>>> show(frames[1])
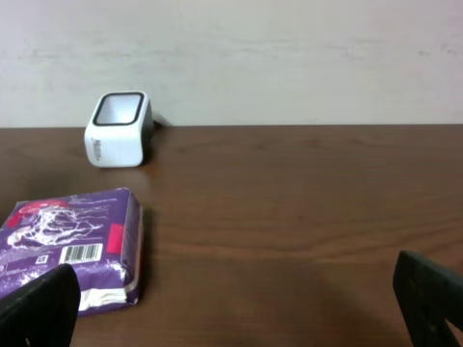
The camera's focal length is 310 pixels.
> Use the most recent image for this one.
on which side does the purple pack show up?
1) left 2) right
1)
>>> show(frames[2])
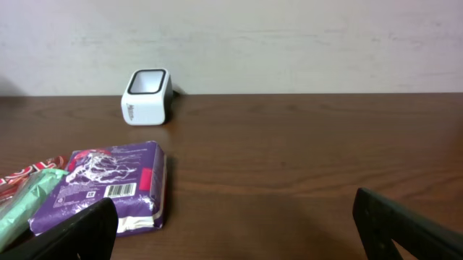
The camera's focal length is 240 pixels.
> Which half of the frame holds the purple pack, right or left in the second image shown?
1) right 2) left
2)
